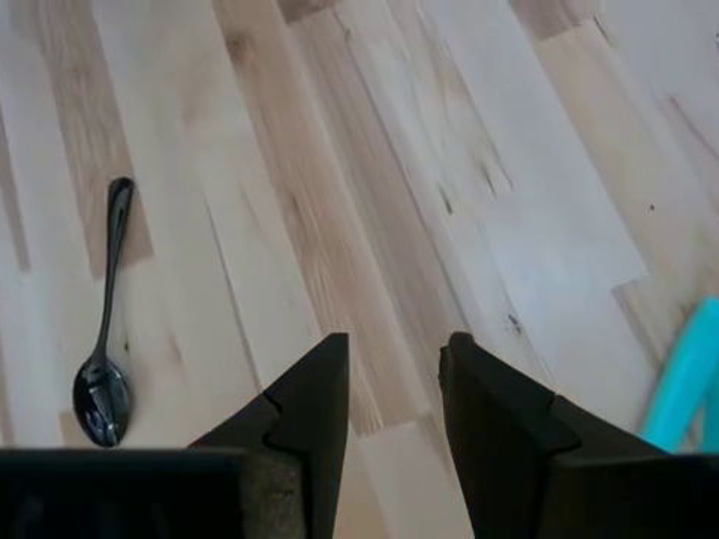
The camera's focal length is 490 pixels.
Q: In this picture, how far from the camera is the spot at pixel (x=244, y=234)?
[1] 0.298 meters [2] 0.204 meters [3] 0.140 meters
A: [1] 0.298 meters
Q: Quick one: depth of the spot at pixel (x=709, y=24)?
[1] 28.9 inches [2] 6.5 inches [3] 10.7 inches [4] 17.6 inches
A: [3] 10.7 inches
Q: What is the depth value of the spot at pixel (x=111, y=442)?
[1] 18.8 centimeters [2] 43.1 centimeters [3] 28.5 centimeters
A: [3] 28.5 centimeters
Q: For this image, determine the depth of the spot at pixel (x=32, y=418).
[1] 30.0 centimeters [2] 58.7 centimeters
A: [1] 30.0 centimeters
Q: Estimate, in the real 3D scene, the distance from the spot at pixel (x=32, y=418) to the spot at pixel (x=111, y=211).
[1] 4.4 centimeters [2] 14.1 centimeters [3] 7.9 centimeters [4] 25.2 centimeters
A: [2] 14.1 centimeters
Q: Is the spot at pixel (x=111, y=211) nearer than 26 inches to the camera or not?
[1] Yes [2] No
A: [1] Yes
